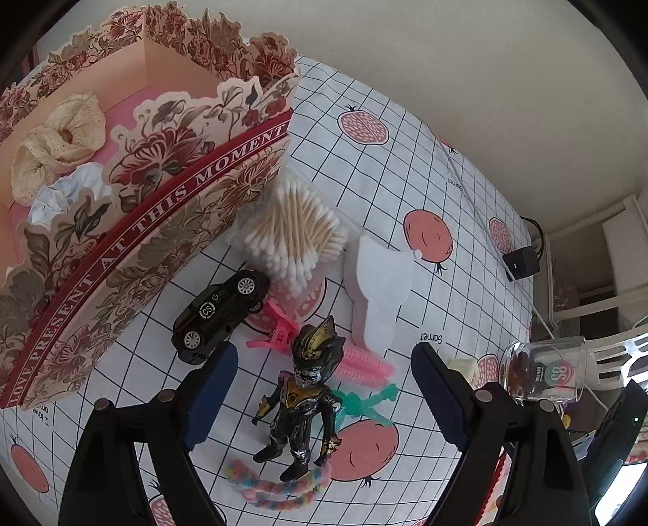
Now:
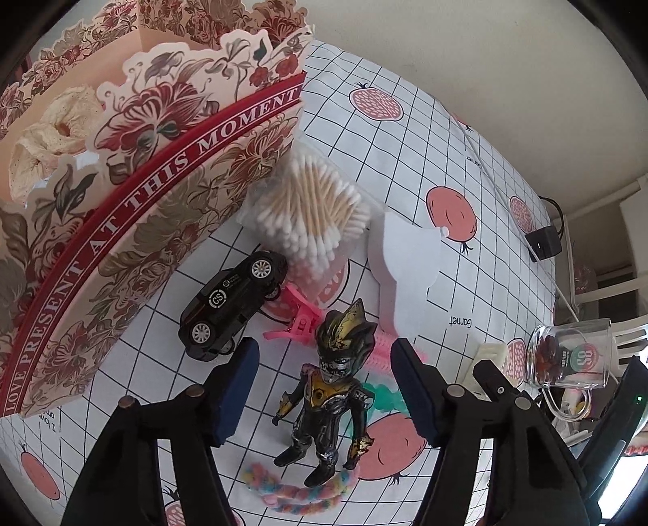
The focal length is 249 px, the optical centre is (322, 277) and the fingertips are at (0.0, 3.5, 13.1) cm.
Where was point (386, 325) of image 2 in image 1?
[358, 339]
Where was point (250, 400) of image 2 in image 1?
[232, 402]
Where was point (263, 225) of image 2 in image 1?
[249, 247]
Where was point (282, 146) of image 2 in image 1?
[269, 173]
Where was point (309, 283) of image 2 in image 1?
[288, 299]
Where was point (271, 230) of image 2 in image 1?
[256, 251]
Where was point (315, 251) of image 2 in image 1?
[294, 272]
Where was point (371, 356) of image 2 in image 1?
[341, 366]
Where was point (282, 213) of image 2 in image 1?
[266, 236]
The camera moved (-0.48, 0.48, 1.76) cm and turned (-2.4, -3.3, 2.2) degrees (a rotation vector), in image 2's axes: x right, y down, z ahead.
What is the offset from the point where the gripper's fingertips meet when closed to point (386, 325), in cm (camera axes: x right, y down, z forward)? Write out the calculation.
In image 1: (358, 339)
Lens distortion: too large to triangulate
Depth by eye ~ 15.7 cm
Right of the camera ~ 4.2 cm
Down from the camera ~ 3.1 cm
From the fingertips = (right, down, depth) - fingertips = (4.2, 3.1, 15.7) - (0.0, 3.5, 13.1) = (4.2, -0.4, 2.6) cm
Between the fingers? no
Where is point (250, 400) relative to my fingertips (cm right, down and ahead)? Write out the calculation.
In image 1: (232, 402)
Lens distortion: too large to triangulate
Depth by eye ~ 13.4 cm
Right of the camera ~ -4.4 cm
Down from the camera ~ 7.5 cm
From the fingertips = (right, down, depth) - fingertips = (-4.4, 7.5, 13.4) - (0.0, 3.5, 13.1) = (-4.4, 4.0, 0.3) cm
Between the fingers? no
